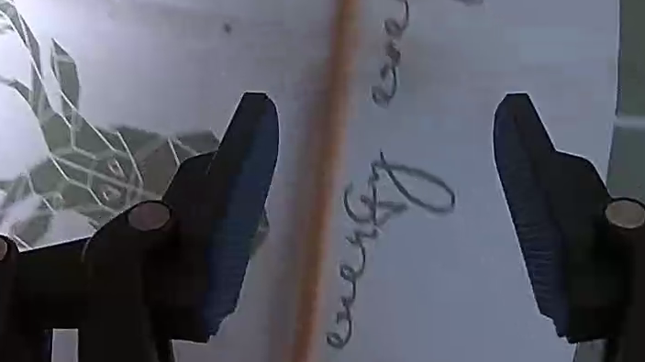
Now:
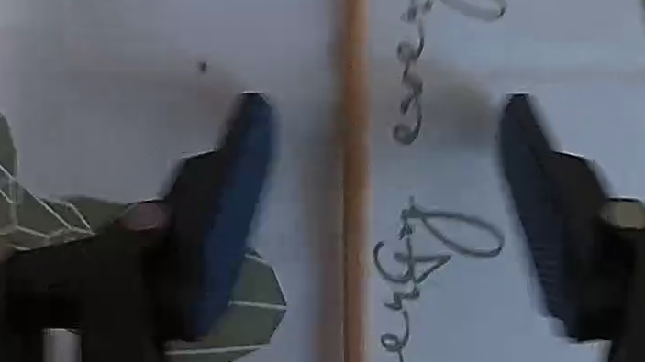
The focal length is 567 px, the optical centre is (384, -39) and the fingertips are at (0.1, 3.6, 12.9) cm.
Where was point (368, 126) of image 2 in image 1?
[352, 87]
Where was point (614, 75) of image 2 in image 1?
[582, 63]
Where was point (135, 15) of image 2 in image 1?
out of view
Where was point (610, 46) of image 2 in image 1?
[586, 36]
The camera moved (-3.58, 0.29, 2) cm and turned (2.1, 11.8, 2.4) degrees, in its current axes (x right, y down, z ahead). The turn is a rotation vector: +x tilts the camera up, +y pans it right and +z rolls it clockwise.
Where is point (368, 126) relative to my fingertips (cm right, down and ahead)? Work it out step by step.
Match in image 1: (352, 87)
Lens distortion: small
Corrected for the turn = (352, 87) rotated by (-2.1, -11.8, -2.4) degrees = (237, 117)
Shift in x = 237 - 368 = -131 px
Pixels from centre = 237 - 384 = -147 px
Depth = (focal length * move right - pixels from centre * move ahead) / shift = (567 * (-3.58) - (-147) * 2) / (-131) = (-2029.86 - (-294)) / (-131) = -1735.86 / (-131) = 13.3 cm
Right of the camera = (x - centre x) * depth / focal length = (368 - 384) * 13.3 / 567 = -0.4 cm
Down from the camera = (y - centre y) * depth / focal length = (126 - (-39)) * 13.3 / 567 = 3.9 cm
Offset = (right, down, depth) - fingertips = (-0.4, 3.9, 13.3) - (0.1, 3.6, 12.9) = (-0.5, 0.3, 0.4) cm
Would closing now pinch that exact spot? yes
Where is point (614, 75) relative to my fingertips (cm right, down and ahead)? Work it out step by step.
Match in image 1: (582, 63)
Lens distortion: large, but it has little effect on this depth
Corrected for the turn = (582, 63) rotated by (-2.1, -11.8, -2.4) degrees = (463, 73)
Shift in x = 463 - 614 = -151 px
Pixels from centre = 463 - 384 = 79 px
Depth = (focal length * move right - pixels from centre * move ahead) / shift = (567 * (-3.58) - 79 * 2) / (-151) = (-2029.86 - 158) / (-151) = -2187.86 / (-151) = 14.5 cm
Right of the camera ≈ 6.3 cm
Down from the camera ≈ 3.2 cm
Offset = (right, down, depth) - fingertips = (6.3, 3.2, 14.5) - (0.1, 3.6, 12.9) = (6.2, -0.4, 1.6) cm
Would closing now pinch that exact spot? no
